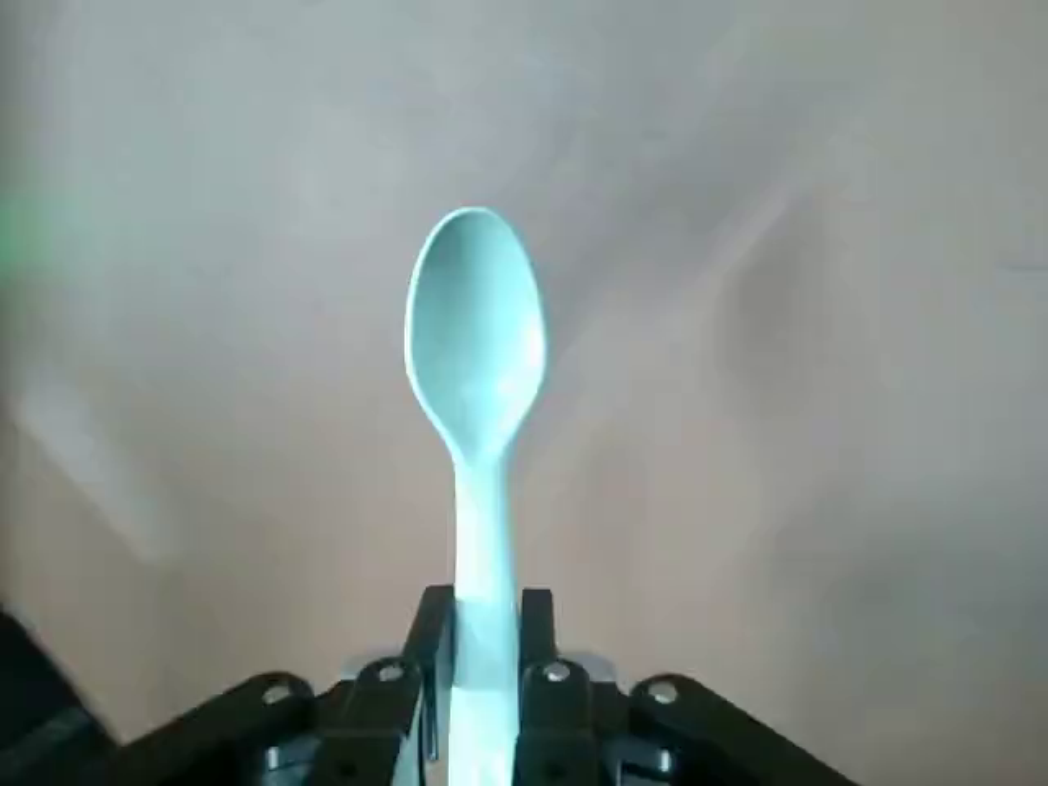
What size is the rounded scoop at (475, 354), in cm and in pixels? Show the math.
Physical size ≈ 5.8 cm
Endpoints: (475, 208), (475, 457)
Apparent size = 457 - 208 = 249 px
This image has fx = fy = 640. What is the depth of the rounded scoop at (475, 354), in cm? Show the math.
Distance from the camera = focal length * physical size / apparent size = 640 * 5.8 / 249 = 14.9 cm
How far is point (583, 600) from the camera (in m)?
0.25
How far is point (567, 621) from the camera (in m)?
0.26
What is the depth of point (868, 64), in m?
0.15
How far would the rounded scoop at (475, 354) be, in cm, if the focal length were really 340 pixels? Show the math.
Distance from the camera = focal length * physical size / apparent size = 340 * 5.8 / 249 = 7.9 cm
